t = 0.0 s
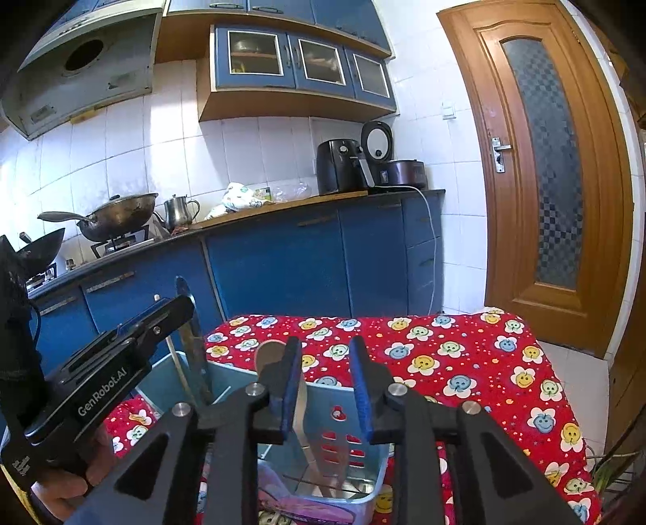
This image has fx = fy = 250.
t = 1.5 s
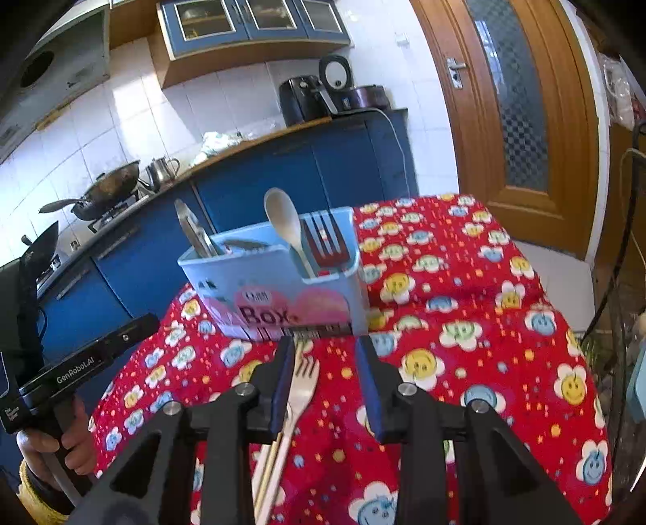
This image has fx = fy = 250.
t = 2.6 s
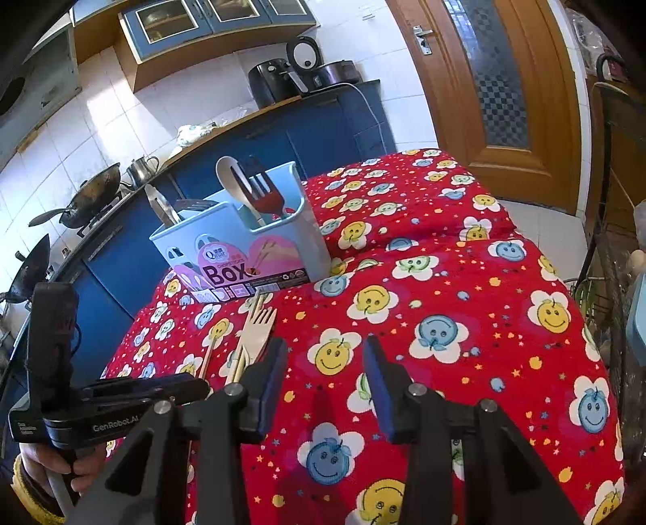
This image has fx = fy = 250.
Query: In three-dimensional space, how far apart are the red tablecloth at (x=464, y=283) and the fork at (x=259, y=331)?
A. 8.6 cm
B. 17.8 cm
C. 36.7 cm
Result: B.
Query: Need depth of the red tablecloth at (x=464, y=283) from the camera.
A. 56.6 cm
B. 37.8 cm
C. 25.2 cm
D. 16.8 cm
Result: D.
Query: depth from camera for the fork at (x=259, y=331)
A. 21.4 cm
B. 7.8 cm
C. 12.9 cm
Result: A.
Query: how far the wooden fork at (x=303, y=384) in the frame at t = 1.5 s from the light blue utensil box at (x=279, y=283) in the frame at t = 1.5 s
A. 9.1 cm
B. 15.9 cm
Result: A.
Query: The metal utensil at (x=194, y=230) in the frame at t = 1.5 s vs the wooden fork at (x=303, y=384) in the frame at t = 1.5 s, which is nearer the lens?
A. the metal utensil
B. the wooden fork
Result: B.
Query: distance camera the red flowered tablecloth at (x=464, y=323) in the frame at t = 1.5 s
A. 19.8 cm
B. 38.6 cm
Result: A.
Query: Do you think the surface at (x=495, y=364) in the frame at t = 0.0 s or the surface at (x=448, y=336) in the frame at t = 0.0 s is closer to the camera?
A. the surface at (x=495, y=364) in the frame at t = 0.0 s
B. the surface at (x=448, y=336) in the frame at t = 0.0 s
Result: A.
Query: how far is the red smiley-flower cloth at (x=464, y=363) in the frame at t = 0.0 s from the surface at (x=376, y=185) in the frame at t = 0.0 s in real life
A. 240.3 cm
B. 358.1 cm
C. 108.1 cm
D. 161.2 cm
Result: C.
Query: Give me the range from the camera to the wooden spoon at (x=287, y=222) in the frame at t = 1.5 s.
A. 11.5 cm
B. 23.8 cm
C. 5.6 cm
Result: B.
